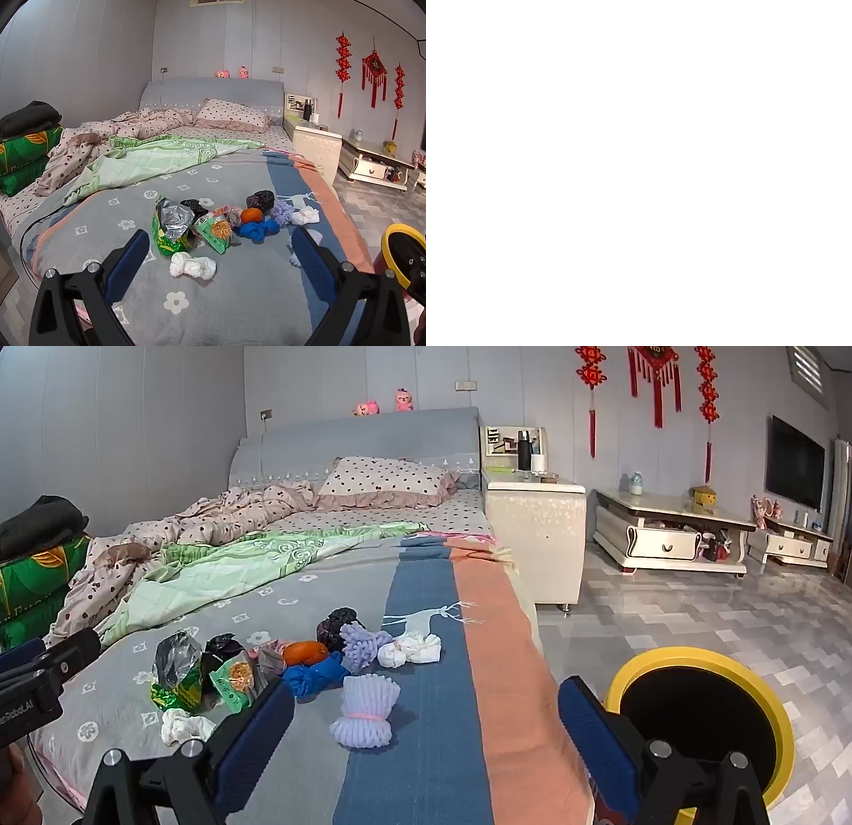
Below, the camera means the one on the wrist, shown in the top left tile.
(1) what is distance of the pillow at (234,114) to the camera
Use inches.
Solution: Roughly 70.0 in.
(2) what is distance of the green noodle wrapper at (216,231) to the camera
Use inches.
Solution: Roughly 14.4 in.
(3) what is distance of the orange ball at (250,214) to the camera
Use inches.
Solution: Roughly 15.8 in.
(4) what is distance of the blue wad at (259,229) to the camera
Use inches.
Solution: Roughly 14.8 in.
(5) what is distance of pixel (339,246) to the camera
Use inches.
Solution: Roughly 12.3 in.
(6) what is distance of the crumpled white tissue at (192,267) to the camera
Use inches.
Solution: Roughly 10.5 in.
